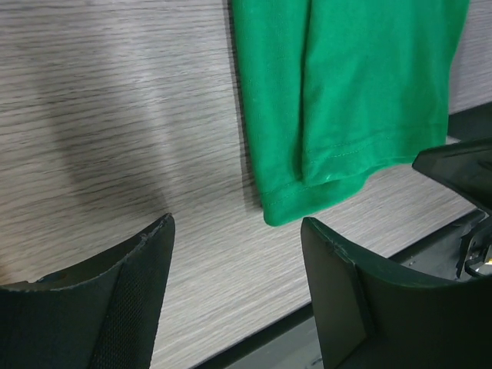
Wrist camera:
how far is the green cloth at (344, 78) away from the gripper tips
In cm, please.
~10 centimeters.

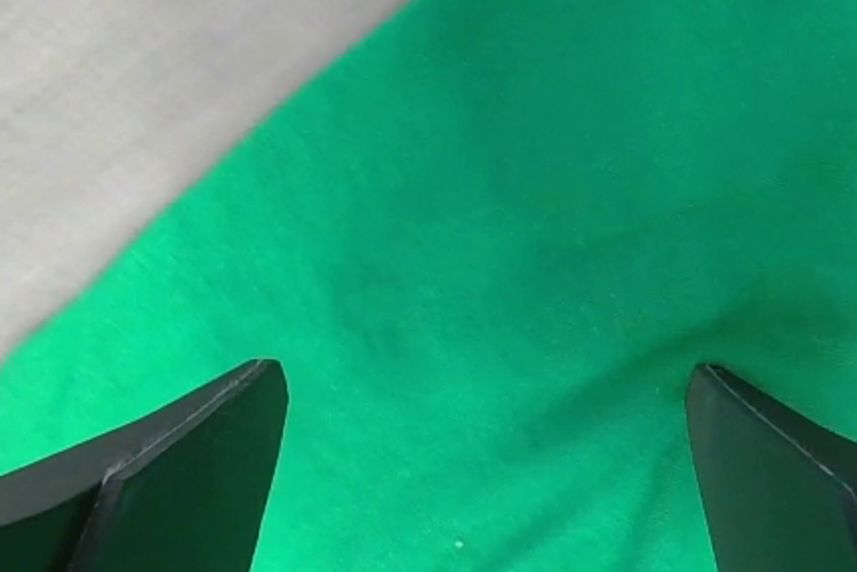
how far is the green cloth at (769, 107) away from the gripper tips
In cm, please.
~7 centimeters.

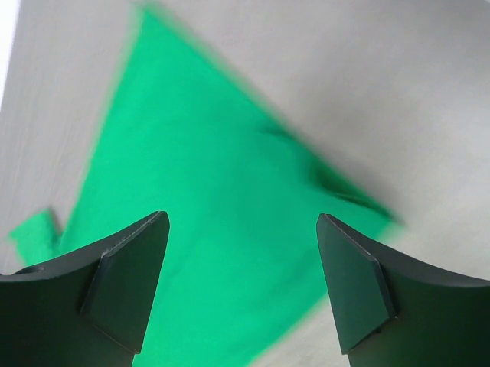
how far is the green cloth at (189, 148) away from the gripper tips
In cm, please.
~17 centimeters.

